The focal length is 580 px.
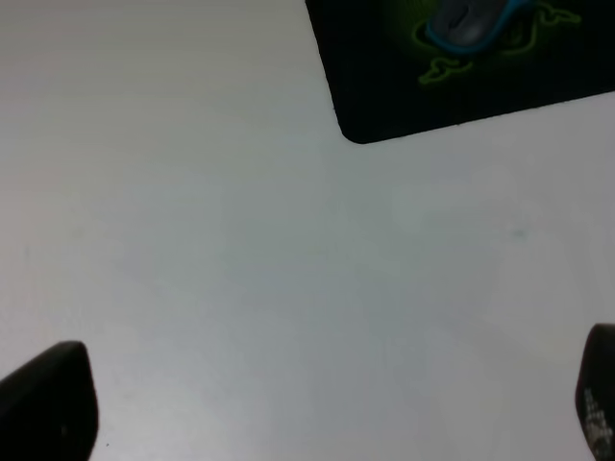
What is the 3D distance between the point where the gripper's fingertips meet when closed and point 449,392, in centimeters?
24.5

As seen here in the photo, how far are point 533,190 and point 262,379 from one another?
228mm

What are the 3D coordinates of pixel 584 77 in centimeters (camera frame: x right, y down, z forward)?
(21.4, -12.3, 46.2)

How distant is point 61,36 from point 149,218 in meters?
0.233

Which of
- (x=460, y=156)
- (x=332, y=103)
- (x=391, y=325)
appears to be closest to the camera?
(x=391, y=325)

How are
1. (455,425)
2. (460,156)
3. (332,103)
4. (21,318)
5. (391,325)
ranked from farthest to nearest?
1. (332,103)
2. (460,156)
3. (21,318)
4. (391,325)
5. (455,425)

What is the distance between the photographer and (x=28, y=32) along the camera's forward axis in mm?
550

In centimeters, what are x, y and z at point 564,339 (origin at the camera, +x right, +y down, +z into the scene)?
(15.2, 6.4, 35.6)

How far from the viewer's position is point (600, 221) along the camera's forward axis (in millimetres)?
397

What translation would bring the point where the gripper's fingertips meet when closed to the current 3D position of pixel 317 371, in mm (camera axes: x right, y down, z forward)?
(-1, 54, 237)

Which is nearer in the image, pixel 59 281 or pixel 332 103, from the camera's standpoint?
pixel 59 281

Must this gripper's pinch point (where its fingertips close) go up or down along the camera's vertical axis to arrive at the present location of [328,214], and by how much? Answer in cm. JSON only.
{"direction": "up", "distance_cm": 4.4}

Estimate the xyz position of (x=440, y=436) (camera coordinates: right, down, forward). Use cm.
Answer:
(7.3, 11.5, 33.5)

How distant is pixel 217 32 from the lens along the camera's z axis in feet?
1.735

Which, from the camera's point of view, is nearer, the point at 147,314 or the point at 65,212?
the point at 147,314

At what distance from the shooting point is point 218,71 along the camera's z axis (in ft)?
1.650

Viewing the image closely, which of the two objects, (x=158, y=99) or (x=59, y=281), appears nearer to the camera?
(x=59, y=281)

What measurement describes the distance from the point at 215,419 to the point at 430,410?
12.8 cm

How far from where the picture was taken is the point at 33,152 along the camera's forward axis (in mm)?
473

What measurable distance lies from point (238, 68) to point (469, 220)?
23.9cm

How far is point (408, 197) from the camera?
419 millimetres

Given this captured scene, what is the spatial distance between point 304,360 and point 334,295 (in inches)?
1.89

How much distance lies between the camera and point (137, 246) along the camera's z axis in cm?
41.9

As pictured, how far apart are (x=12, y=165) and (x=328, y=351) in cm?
29.8

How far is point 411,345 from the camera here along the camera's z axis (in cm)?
36.3

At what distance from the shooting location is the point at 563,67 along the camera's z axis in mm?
469

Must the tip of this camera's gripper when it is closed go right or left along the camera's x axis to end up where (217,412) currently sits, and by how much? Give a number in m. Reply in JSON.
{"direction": "left", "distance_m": 0.061}
